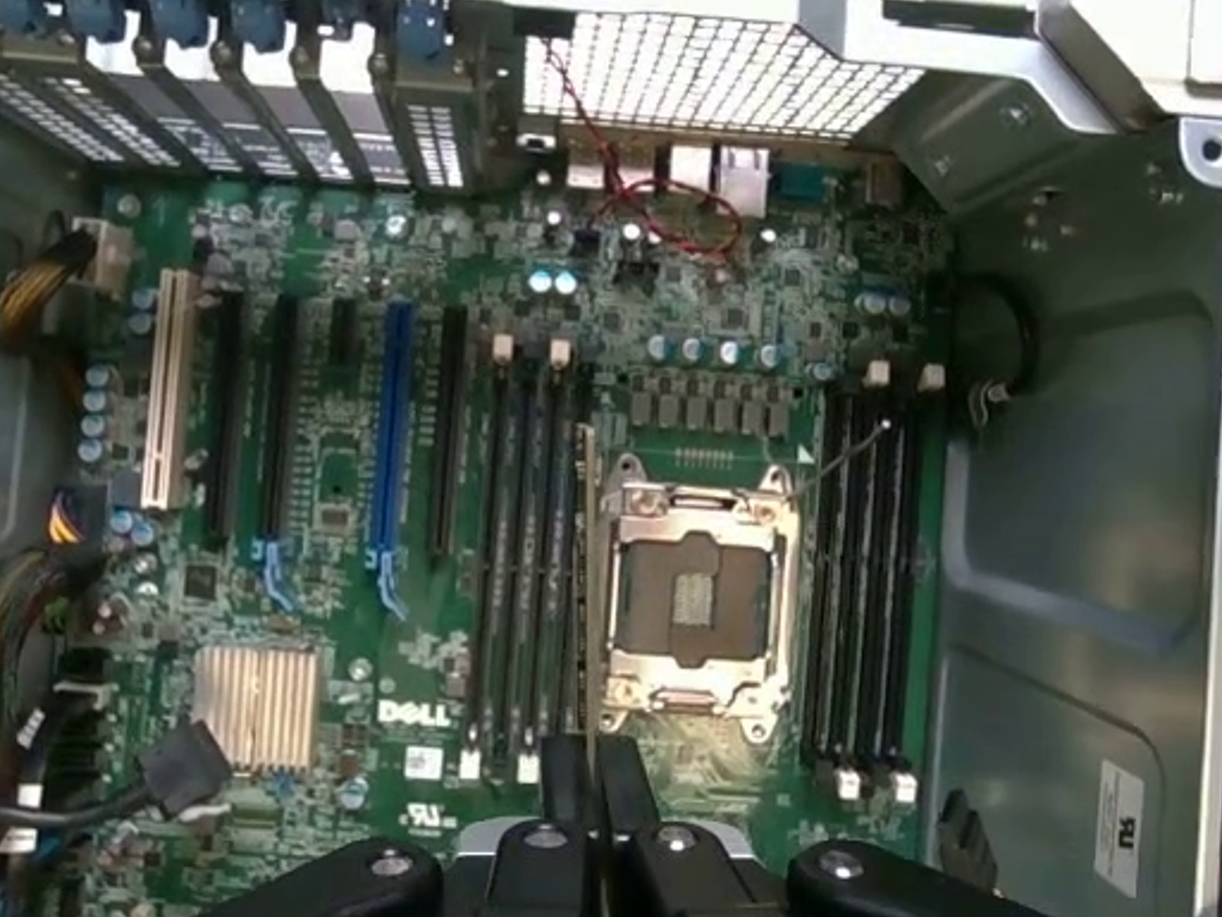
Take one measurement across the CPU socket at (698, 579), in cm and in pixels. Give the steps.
True size: about 8.3 cm
Edge pixels: (692, 712), (703, 488)
Apparent size = sqrt((703 - 692)^2 + (712 - 488)^2) = 224 px
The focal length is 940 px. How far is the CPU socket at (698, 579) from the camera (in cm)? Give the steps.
Distance from the camera = focal length * true size / apparent size = 940 * 8.3 / 224 = 34.8 cm
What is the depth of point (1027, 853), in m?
0.279
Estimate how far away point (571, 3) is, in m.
0.204
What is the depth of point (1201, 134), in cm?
20.7
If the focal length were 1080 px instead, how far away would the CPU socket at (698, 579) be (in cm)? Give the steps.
Distance from the camera = focal length * true size / apparent size = 1080 * 8.3 / 224 = 40.0 cm
